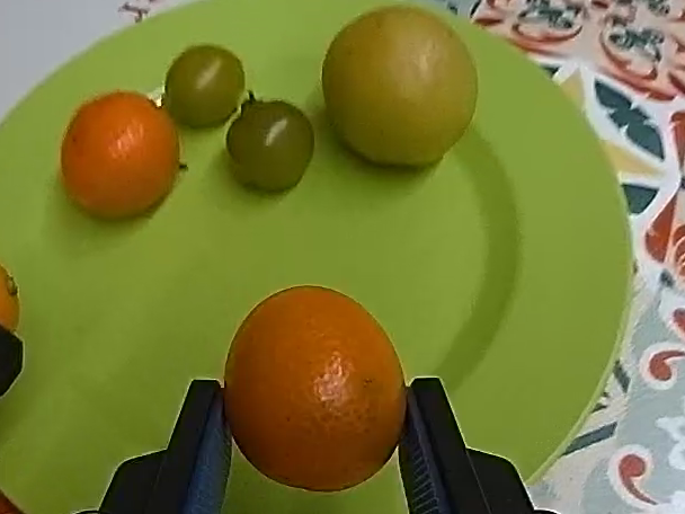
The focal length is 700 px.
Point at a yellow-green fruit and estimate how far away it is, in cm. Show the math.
Pixel: (401, 85)
Endpoints: (399, 6), (399, 165)
Size in pixels = 165 - 6 = 159 px
Real size: about 4.9 cm
Depth = focal length * real size / size in pixels = 700 * 4.9 / 159 = 21.6 cm
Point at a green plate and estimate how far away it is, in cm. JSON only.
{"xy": [488, 263], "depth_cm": 20.3}
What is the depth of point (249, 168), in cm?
21.8
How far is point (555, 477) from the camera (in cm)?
16.9
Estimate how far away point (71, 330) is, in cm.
20.1
